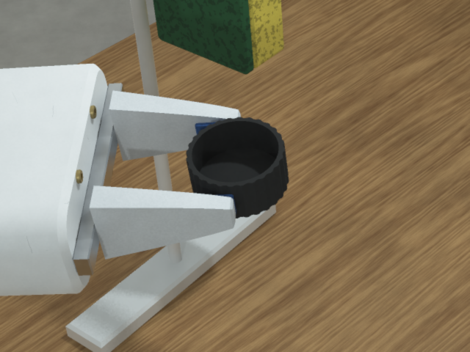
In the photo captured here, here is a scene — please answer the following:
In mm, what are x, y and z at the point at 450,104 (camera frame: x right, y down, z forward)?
(157, -52, 852)

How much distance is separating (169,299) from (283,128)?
0.19m

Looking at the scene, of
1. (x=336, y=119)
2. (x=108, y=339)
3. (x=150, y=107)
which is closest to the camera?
(x=150, y=107)

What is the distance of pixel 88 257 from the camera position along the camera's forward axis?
40.4cm

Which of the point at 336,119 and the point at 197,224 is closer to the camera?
the point at 197,224

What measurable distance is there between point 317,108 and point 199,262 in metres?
0.19

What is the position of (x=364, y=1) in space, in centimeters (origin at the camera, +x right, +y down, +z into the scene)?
(10.8, -14.6, 97.9)

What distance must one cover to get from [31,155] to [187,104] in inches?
2.53

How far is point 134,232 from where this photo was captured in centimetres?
41.7

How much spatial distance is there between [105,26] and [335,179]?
157.7cm

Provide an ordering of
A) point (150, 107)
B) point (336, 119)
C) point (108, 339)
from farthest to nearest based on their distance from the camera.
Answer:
point (336, 119)
point (108, 339)
point (150, 107)

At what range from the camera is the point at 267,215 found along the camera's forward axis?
0.76m

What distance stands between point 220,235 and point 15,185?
0.34 m

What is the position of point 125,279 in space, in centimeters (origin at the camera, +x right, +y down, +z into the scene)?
(-6.7, 6.3, 71.2)

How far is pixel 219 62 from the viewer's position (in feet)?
1.95

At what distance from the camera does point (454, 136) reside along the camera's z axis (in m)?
0.82

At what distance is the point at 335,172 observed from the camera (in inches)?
31.45

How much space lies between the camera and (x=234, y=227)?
74.3cm

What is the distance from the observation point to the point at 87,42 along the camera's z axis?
2266mm

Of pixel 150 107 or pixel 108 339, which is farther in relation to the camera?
pixel 108 339

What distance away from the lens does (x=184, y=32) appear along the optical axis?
0.60 meters

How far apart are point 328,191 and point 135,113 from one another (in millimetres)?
356
